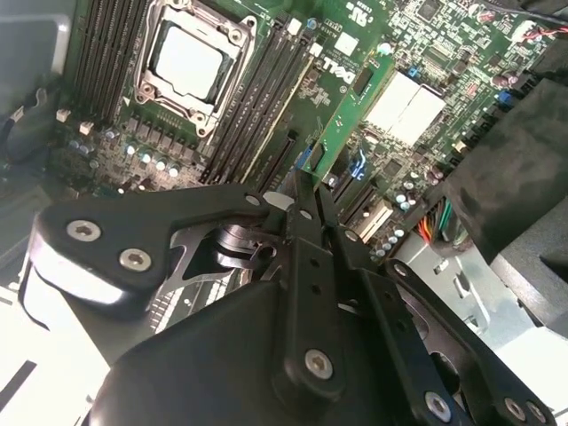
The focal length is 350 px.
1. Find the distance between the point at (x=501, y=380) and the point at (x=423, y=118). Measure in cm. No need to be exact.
The straight-line distance between the point at (x=501, y=380) and the point at (x=423, y=118) is 21 cm.
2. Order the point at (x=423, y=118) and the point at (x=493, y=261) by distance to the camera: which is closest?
Comparing the point at (x=423, y=118) and the point at (x=493, y=261), the smaller distance from the camera belongs to the point at (x=493, y=261).
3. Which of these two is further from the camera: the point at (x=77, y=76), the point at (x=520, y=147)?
Of the point at (x=77, y=76) and the point at (x=520, y=147), the one sitting further away is the point at (x=77, y=76).
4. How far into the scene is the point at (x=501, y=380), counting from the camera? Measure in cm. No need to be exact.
The point at (x=501, y=380) is at a depth of 9 cm.
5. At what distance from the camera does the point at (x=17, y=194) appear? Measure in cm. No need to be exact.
Measured from the camera, the point at (x=17, y=194) is 27 cm away.
